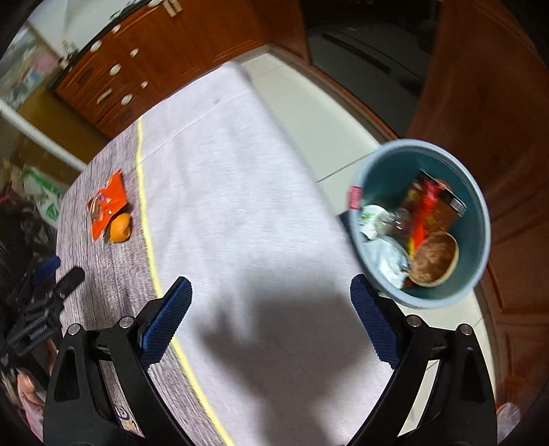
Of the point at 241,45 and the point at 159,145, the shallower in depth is the point at 159,145.
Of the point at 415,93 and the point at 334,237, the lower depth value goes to the point at 334,237.
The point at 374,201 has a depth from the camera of 379 mm.
